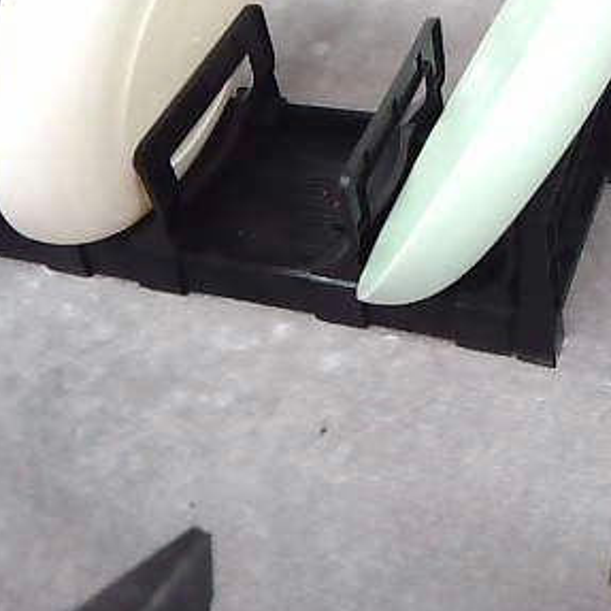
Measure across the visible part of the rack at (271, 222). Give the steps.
True size ≈ 11.6 cm
Edges: (180, 293), (231, 25)
Apparent size = √((231 - 180)² + (293 - 25)²) = 273 px
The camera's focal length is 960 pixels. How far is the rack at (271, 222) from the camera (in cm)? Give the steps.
Depth = focal length · true size / apparent size = 960 · 11.6 / 273 = 40.8 cm
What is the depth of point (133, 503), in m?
0.357
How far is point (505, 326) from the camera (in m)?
0.363
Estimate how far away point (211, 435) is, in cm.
37.1
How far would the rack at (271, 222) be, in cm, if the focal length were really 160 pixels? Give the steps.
Depth = focal length · true size / apparent size = 160 · 11.6 / 273 = 6.8 cm
